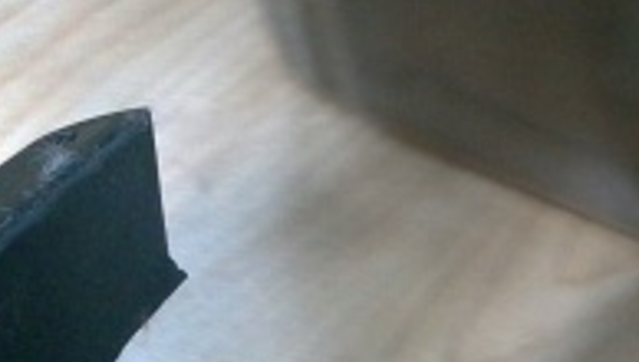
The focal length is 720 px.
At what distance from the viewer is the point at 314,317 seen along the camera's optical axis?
0.14 m

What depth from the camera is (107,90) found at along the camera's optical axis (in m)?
0.17

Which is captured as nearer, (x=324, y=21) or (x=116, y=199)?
(x=116, y=199)

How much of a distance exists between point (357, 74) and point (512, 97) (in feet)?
0.12

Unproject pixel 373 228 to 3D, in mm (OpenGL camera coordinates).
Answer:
(12, -10, -151)

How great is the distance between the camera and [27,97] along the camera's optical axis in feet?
0.55

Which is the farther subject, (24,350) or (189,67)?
(189,67)

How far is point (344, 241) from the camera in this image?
15.0cm

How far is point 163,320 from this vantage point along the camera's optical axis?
0.15 m

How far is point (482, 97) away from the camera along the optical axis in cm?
16.1

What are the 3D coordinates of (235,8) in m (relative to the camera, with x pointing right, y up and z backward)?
(-0.020, 0.042, -0.176)

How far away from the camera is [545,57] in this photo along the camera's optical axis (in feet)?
0.54

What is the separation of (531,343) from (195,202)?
0.07 meters

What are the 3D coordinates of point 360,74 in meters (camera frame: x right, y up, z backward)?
(0.010, 0.025, -0.166)

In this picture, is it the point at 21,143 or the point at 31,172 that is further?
the point at 21,143

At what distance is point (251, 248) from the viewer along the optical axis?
0.495 feet

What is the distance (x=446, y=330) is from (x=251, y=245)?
4.3 cm

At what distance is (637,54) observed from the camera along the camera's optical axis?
16.3cm

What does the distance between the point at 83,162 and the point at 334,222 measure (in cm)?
7.8

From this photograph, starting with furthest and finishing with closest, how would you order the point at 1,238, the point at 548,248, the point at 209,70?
the point at 209,70
the point at 548,248
the point at 1,238

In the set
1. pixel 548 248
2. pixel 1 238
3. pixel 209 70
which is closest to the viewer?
pixel 1 238

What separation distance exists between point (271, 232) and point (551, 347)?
6.1 cm

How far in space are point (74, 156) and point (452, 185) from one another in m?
0.09
